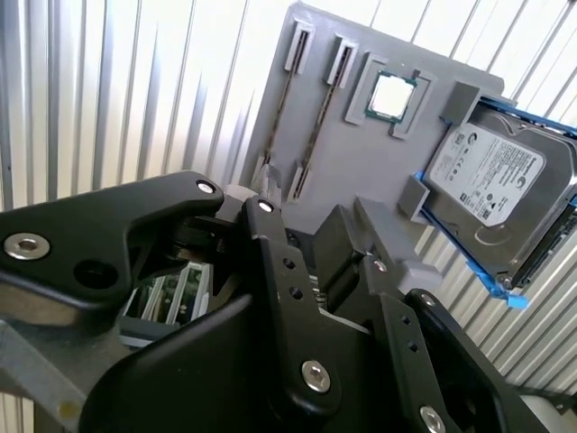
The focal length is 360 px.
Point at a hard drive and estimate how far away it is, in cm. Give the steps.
Position in the image: (499, 178)
Edges: (458, 243), (551, 129)
Size in pixels = sqrt((551 - 458)^2 + (243 - 129)^2) = 147 px
Real size ≈ 10.1 cm
Distance = focal length * real size / size in pixels = 360 * 10.1 / 147 = 24.7 cm
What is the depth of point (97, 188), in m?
0.344
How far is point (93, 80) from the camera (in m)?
0.298
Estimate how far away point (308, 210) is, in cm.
36.4
